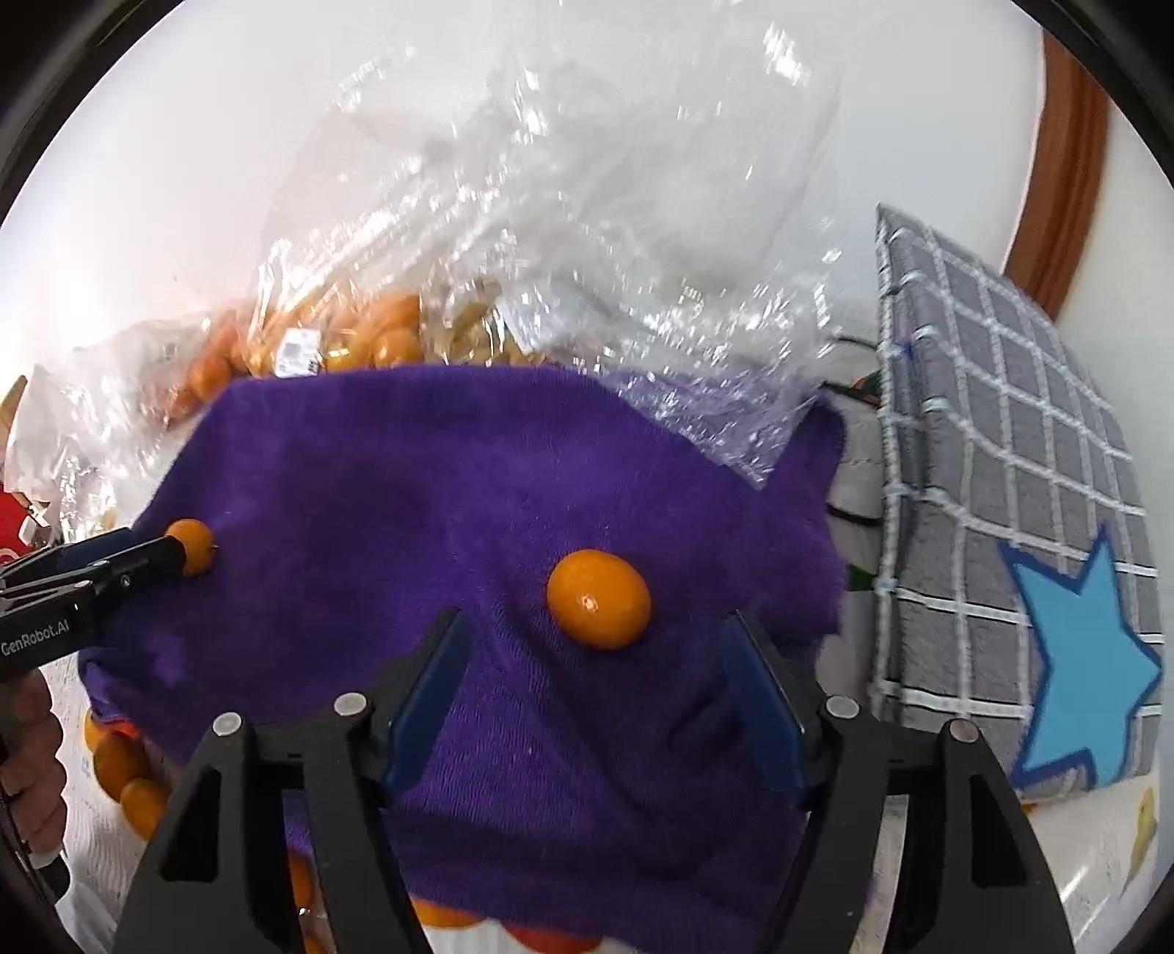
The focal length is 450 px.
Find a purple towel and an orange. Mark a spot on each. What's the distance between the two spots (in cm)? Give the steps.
Purple towel: pixel (588, 793), depth ≈ 12.1 cm
Orange: pixel (596, 597), depth ≈ 14.3 cm
Gap in the image plane ≈ 6.2 cm
Depth gap = 14.3 - 12.1 = 2.2 cm
Total distance = sqrt(gap in the image plane^2 + depth gap^2) = sqrt(6.2^2 + 2.2^2) = 6.6 cm
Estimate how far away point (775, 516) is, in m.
0.145
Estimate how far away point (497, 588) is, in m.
0.168
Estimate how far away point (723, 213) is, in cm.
14.9
